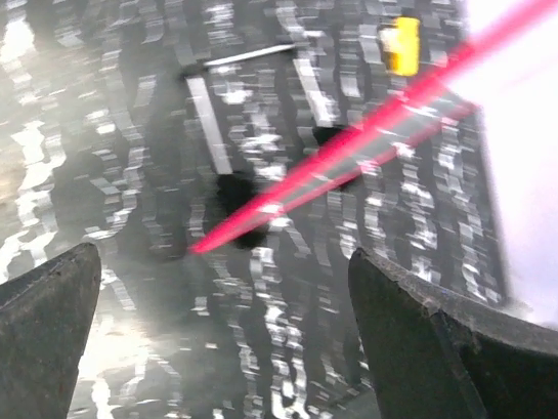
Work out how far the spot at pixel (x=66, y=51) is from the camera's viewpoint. 12.1 in.
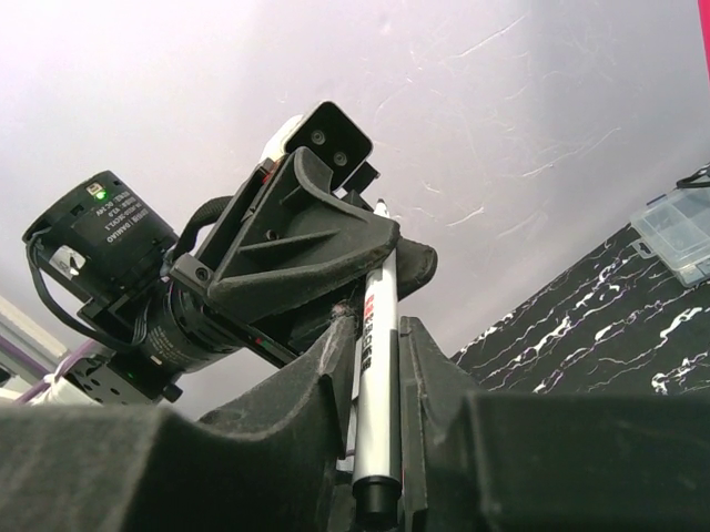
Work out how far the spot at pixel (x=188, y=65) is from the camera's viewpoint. 23.1 in.
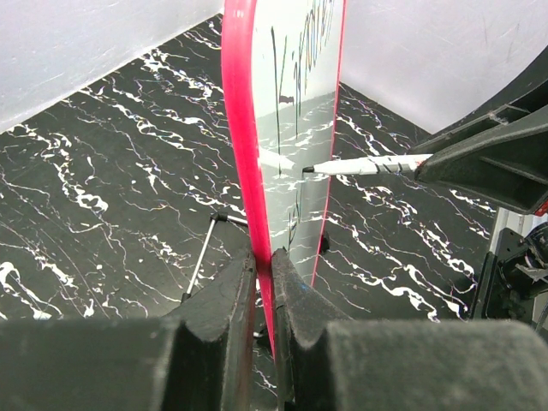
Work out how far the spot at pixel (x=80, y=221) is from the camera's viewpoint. 18.7 in.
